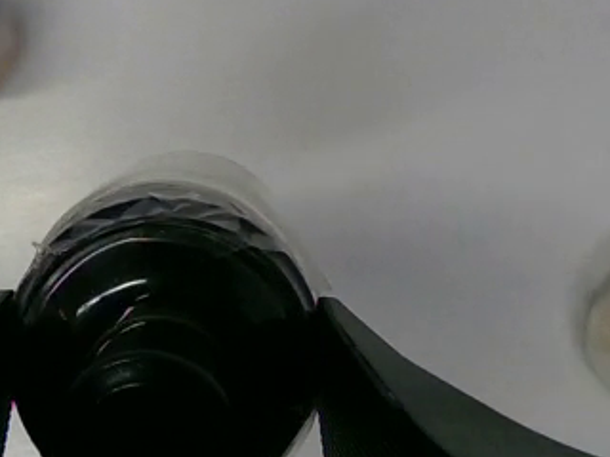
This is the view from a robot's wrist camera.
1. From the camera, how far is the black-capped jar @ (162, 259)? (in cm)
Roughly 10.8cm.
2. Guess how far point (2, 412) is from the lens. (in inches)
Roughly 5.0in.
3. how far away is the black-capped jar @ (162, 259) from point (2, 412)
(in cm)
Roughly 4.8cm.
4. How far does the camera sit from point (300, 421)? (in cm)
Roughly 12.1cm.
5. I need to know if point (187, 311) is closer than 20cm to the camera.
Yes.
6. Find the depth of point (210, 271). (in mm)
Roughly 110mm.
